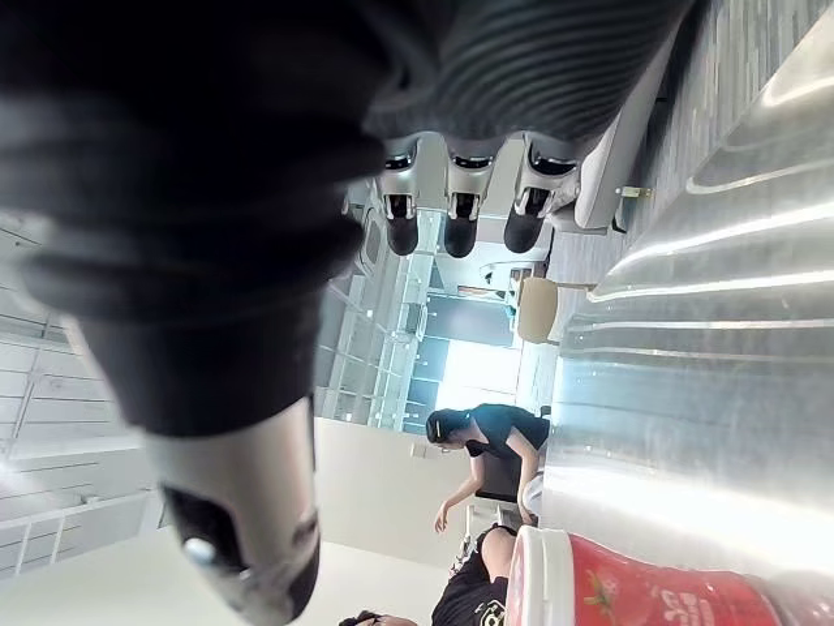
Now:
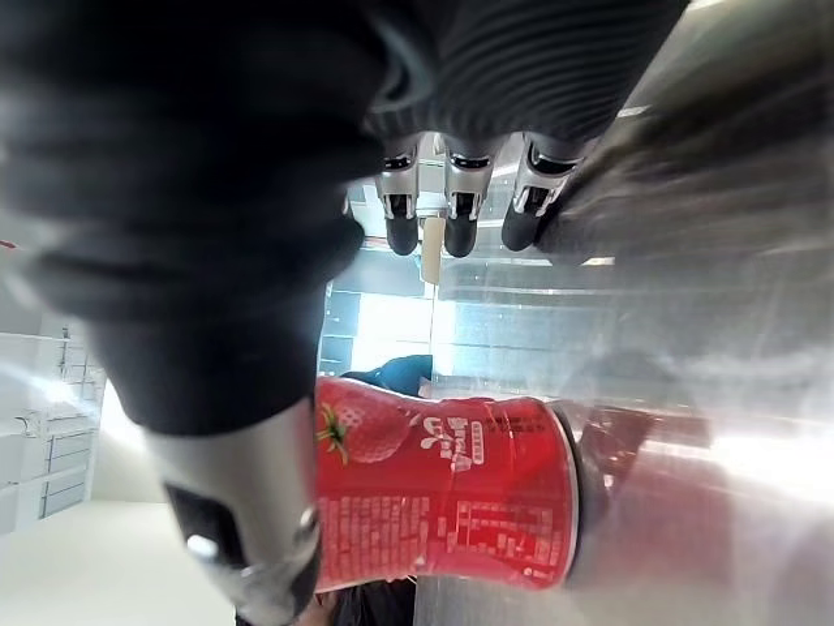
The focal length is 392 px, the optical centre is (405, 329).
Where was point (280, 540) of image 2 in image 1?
on the gripper
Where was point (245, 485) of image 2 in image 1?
on the gripper
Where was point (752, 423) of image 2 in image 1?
out of view
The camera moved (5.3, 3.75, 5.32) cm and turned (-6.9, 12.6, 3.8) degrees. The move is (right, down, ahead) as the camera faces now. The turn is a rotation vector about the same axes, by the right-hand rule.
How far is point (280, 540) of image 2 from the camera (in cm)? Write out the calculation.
Same point in image 1: it moves with the camera, so can't triangulate
Depth ≈ 7.0 cm
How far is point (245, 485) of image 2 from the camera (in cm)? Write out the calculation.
Same point in image 1: it moves with the camera, so can't triangulate
Depth ≈ 6.3 cm
